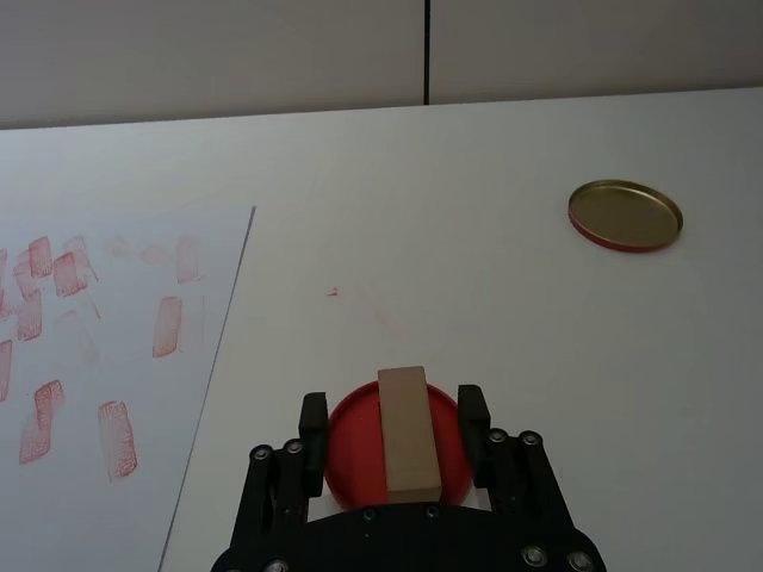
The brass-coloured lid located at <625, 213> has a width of 6.8 centimetres.
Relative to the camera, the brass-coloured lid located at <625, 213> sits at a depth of 28.6 centimetres.
